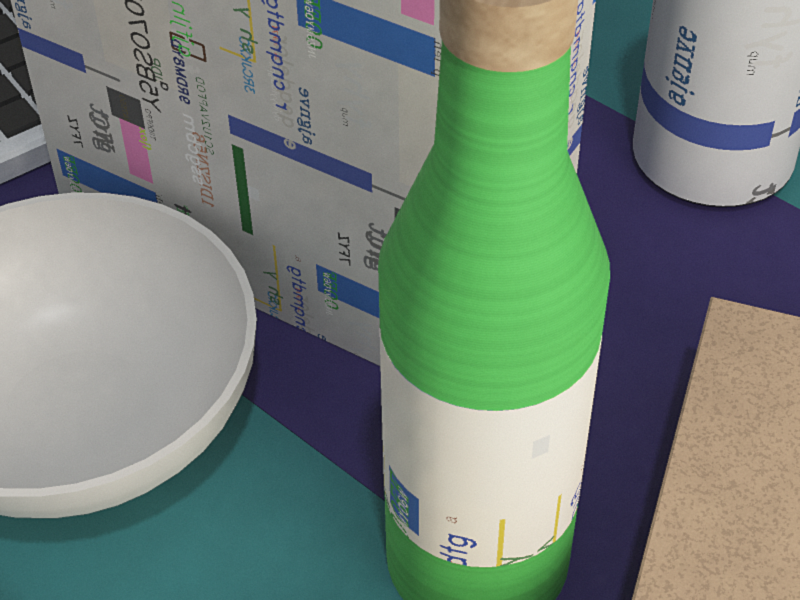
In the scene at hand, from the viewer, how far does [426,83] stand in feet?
1.41

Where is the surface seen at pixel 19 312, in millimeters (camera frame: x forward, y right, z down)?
(544, -140, 5)

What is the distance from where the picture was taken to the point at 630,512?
1.630 feet

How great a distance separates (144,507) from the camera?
50.1 centimetres

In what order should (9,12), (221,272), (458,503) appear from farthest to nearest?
(9,12) → (221,272) → (458,503)

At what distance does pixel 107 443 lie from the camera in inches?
20.19

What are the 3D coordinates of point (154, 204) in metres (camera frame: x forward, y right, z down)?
(0.533, -0.088, -0.034)

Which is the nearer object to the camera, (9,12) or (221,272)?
(221,272)

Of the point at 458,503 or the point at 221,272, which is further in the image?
the point at 221,272

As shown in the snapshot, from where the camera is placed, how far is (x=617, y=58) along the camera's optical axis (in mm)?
658

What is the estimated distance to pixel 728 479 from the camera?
448 millimetres

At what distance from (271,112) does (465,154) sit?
151mm

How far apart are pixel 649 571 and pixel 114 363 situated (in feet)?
0.70

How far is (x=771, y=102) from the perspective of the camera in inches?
21.62

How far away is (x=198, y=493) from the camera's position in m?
0.50

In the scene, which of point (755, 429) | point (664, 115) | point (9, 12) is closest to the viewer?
point (755, 429)

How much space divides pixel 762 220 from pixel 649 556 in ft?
0.67

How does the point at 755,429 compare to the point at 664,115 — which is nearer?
the point at 755,429

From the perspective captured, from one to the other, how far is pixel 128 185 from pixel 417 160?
14.4cm

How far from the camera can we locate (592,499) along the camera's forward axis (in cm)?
50.0

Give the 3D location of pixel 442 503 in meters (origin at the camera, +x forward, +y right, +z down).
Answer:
(0.417, 0.012, 0.057)

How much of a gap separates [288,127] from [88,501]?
133 mm
